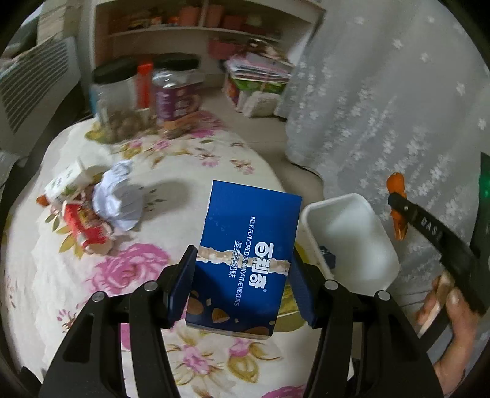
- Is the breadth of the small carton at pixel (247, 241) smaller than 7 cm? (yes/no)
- Yes.
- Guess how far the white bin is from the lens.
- 45.4 cm.
